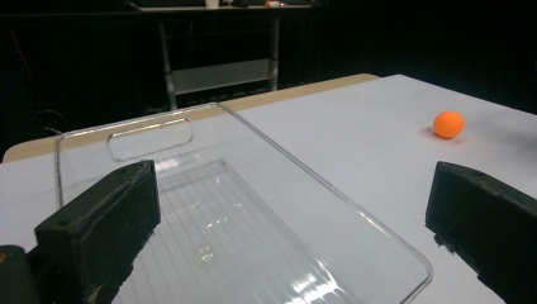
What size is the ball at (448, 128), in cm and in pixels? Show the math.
Physical span ~ 4.0 cm
Edges: (448, 112), (448, 138)
Span in the image = 138 - 112 = 26 px
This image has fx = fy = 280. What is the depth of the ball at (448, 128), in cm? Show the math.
Depth = focal length * physical span / span in the image = 280 * 4.0 / 26 = 43.1 cm
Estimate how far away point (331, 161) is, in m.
0.363
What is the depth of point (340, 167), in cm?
35.1
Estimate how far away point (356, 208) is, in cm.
17.7
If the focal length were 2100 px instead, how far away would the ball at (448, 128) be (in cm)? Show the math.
Depth = focal length * physical span / span in the image = 2100 * 4.0 / 26 = 323.1 cm
